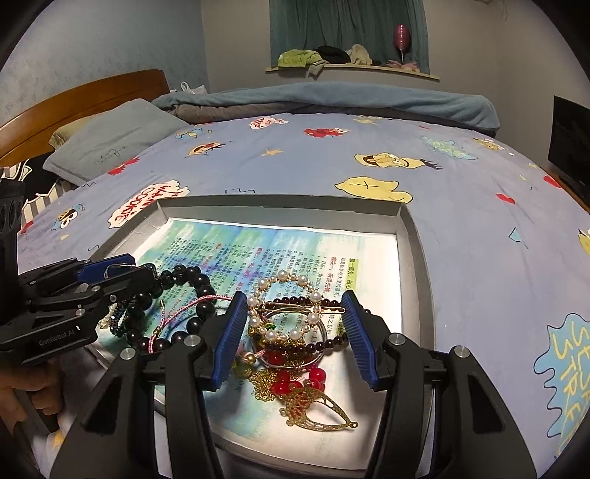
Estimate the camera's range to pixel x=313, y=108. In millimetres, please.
888 mm

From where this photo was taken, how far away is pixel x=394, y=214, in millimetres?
182 mm

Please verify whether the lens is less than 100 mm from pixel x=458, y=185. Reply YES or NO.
NO

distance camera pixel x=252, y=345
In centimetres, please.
12.4 cm

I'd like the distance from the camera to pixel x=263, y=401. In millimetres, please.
99 mm

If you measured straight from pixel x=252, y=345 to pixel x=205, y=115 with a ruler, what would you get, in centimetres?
117.9 cm

